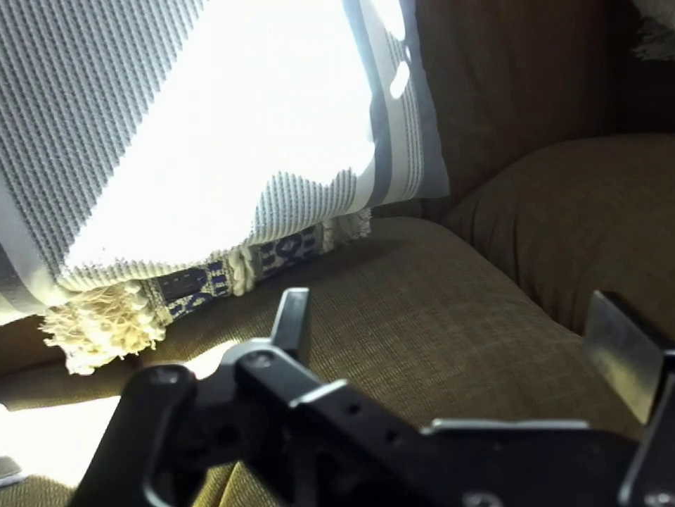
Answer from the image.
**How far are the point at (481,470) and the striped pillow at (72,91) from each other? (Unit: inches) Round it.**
18 inches

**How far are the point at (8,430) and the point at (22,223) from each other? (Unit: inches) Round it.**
10 inches

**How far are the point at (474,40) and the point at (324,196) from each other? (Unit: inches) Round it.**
21 inches

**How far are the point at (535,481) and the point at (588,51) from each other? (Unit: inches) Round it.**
44 inches

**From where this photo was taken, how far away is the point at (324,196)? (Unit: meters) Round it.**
0.54 meters

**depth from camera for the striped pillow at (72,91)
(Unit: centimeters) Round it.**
43 centimeters

